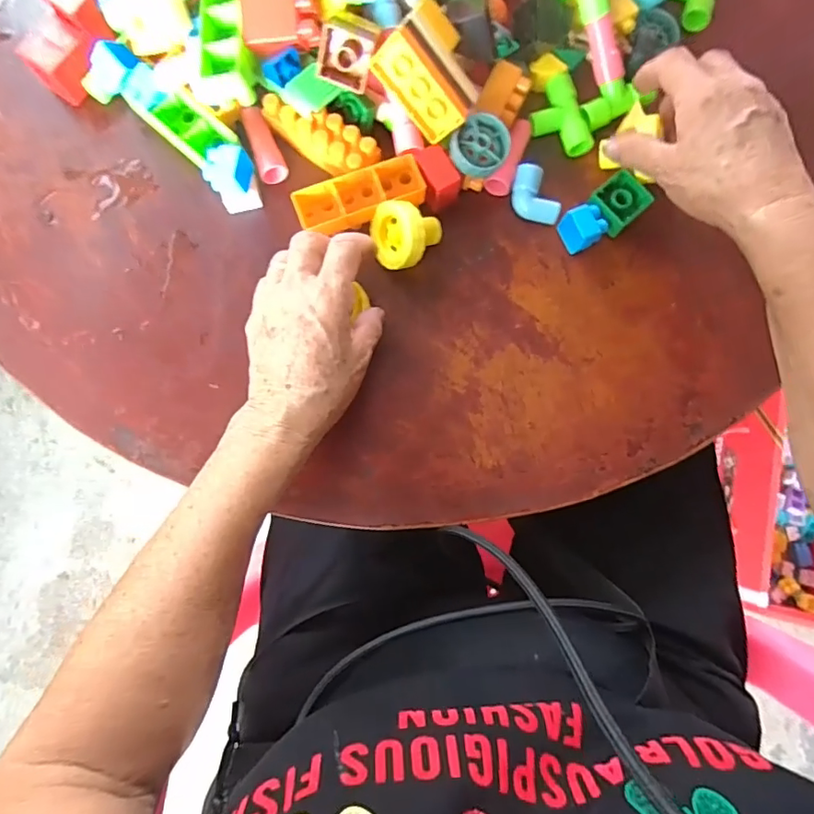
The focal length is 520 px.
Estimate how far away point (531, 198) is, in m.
0.372
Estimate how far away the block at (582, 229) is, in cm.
37.5
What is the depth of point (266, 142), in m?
0.375
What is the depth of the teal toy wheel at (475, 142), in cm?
35.9
